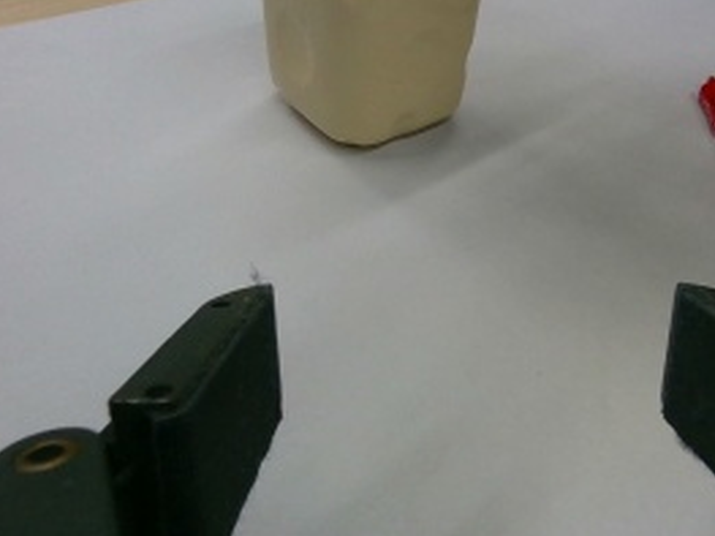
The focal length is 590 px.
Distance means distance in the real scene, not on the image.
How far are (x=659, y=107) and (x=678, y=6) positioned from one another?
0.594ft

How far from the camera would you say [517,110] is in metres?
0.337

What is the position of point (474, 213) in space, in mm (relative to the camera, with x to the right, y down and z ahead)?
(55, -25, 271)

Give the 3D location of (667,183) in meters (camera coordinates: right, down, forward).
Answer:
(0.163, -0.044, 0.294)

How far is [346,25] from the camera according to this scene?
0.247 meters

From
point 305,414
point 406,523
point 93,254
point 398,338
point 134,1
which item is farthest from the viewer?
point 134,1

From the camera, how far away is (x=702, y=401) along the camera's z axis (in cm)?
8.6

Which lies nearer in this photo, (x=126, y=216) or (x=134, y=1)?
(x=126, y=216)

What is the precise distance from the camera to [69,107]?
0.318 meters

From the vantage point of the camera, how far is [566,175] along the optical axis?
294mm

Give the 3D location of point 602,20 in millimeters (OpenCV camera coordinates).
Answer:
(186, -189, 433)

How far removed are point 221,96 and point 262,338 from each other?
266 millimetres

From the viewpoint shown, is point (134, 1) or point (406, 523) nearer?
point (406, 523)

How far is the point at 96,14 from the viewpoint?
0.391 meters

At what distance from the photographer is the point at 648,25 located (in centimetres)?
43.0

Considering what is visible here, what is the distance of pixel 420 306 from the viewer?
231mm

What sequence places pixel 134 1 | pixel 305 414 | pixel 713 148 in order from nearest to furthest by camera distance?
pixel 305 414, pixel 713 148, pixel 134 1

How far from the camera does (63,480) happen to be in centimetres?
6.4

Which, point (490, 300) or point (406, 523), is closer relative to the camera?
point (406, 523)

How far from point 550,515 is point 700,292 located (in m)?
0.112

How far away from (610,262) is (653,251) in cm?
2.5

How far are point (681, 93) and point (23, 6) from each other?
446 mm

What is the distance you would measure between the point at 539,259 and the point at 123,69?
25.2 centimetres
